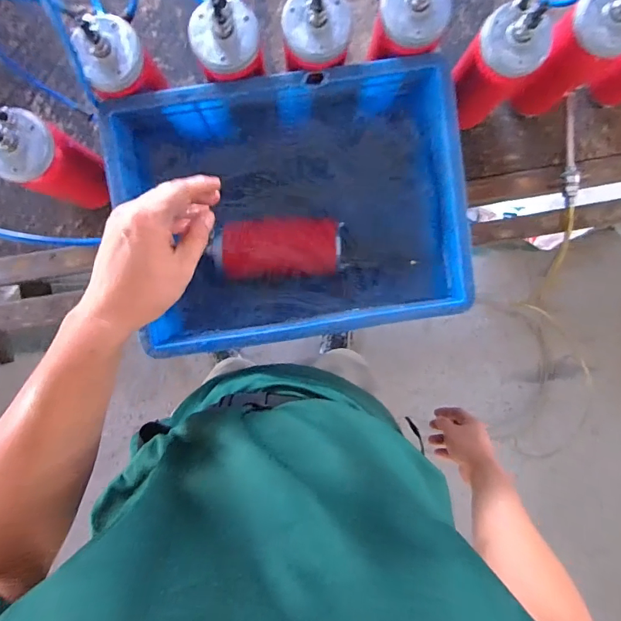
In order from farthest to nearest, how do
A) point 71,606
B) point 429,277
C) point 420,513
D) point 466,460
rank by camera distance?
point 466,460, point 429,277, point 420,513, point 71,606

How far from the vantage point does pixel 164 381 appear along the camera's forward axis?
4.552 ft

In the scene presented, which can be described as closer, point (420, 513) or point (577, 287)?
point (420, 513)

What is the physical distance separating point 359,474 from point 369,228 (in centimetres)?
34.7

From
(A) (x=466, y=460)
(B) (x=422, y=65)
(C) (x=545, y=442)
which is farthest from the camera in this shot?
(C) (x=545, y=442)

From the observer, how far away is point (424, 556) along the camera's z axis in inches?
9.79

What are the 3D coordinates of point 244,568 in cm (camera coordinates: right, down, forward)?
(-3.8, 14.6, 22.8)

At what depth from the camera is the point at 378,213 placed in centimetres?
55.7

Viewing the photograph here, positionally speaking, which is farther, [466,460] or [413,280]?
[466,460]

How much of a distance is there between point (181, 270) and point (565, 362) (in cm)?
144.1

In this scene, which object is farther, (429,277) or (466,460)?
(466,460)

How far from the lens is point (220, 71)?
435 mm

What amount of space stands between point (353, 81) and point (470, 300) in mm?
286

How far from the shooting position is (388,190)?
0.550 m

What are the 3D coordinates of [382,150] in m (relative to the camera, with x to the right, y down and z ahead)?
(0.096, -0.213, 0.536)

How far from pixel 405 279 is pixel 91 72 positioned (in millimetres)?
433

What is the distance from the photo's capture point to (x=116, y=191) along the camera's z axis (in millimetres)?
456

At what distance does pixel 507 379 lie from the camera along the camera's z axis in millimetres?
1487

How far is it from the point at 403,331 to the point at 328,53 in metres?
1.126

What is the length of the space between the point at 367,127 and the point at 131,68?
28.1 cm

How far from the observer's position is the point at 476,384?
5.049ft

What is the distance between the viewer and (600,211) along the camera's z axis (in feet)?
2.027

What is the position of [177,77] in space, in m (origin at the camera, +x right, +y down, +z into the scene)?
(-0.193, -0.339, 0.587)
